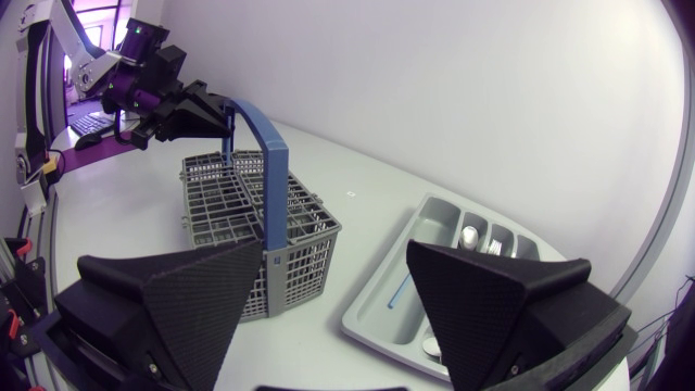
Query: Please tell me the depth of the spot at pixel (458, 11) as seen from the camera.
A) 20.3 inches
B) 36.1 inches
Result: A
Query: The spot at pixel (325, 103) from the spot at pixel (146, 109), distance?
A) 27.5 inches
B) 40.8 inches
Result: A
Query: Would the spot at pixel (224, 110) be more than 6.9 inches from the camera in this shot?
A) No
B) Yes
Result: B
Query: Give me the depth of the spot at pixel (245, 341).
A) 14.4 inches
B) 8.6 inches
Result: B
